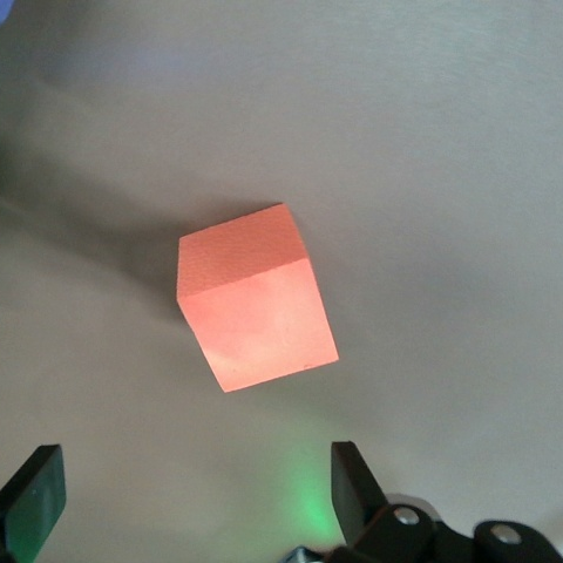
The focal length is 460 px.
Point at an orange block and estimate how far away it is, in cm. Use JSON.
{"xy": [248, 296], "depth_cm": 19.2}
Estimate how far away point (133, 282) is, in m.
0.26
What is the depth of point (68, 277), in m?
0.25
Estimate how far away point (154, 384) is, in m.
0.30
